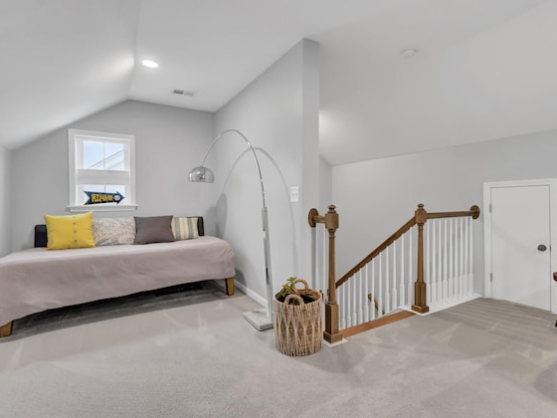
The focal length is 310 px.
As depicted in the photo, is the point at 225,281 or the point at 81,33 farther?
the point at 225,281

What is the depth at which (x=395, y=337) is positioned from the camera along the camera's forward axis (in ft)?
7.44

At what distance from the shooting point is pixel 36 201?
11.7 ft

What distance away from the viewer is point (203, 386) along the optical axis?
178 centimetres

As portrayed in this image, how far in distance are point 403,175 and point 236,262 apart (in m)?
2.50

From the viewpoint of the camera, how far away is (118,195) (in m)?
4.03

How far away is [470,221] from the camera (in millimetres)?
3356

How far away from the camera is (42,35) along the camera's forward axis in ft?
6.17

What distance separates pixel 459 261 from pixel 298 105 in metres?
2.50

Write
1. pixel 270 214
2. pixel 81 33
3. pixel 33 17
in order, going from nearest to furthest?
pixel 33 17 < pixel 81 33 < pixel 270 214

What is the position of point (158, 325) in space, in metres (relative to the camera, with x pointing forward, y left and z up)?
(2.69, 1.01, -0.99)

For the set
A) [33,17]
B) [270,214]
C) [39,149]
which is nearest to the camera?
[33,17]

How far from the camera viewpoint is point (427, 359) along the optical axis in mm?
1950

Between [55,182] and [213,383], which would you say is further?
[55,182]

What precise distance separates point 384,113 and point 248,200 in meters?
1.83

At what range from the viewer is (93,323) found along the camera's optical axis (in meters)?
2.78

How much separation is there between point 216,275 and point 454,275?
2662 mm

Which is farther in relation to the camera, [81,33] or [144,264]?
[144,264]

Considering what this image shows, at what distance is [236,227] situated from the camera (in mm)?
3756

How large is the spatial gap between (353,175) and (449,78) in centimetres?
233

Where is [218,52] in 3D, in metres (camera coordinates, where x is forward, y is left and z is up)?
(2.72, 0.52, 1.36)

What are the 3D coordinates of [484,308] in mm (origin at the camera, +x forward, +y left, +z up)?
(2919, -1999, -957)

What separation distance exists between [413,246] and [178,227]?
303 centimetres
